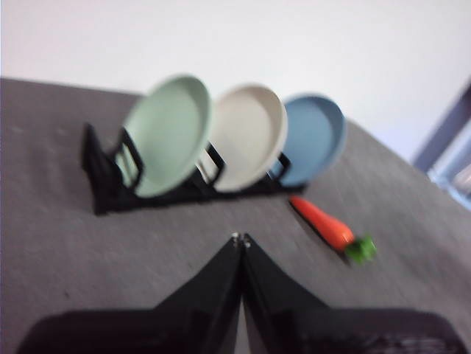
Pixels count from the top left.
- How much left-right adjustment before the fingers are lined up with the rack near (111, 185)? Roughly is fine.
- left 189 mm
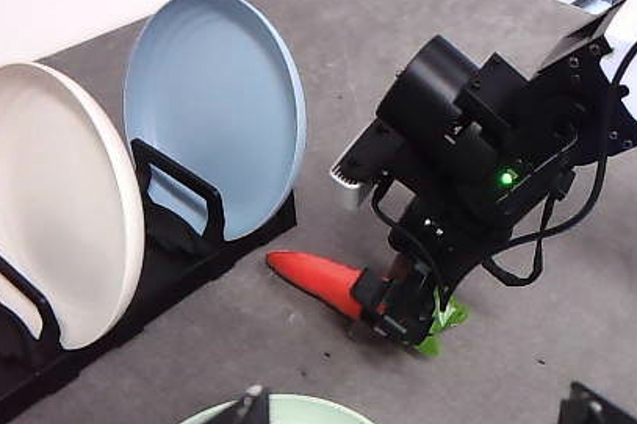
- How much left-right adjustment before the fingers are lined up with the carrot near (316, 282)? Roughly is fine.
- left 81 mm
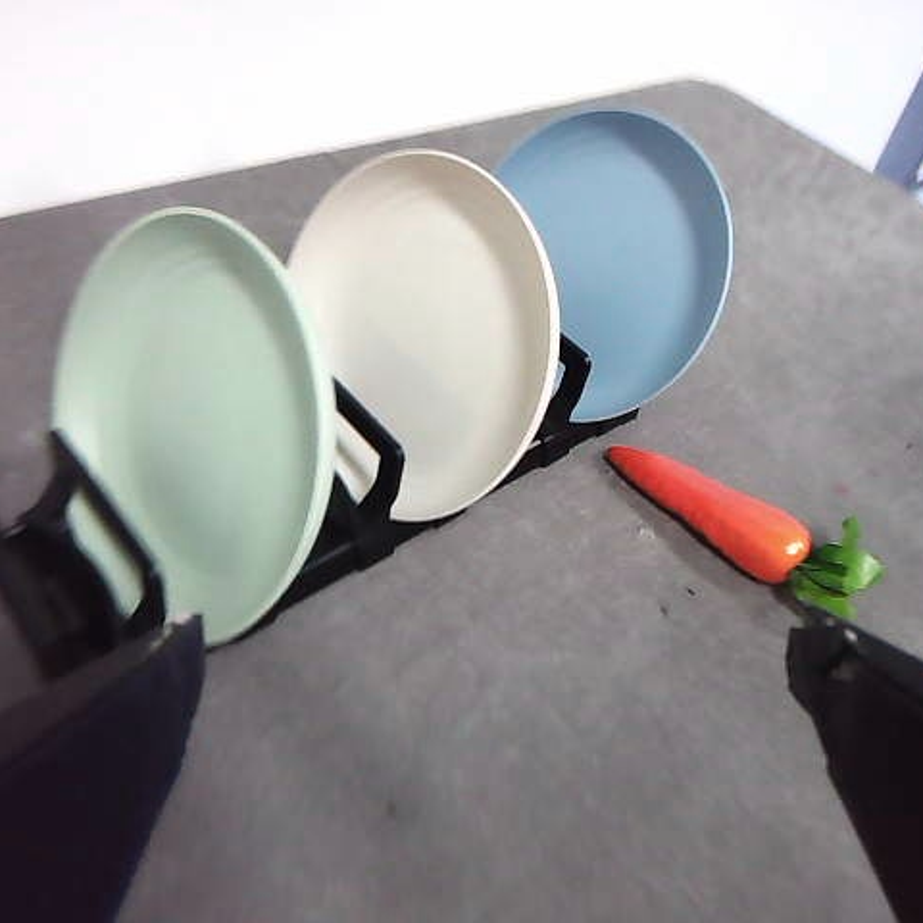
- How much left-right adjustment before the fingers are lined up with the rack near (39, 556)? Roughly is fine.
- left 231 mm
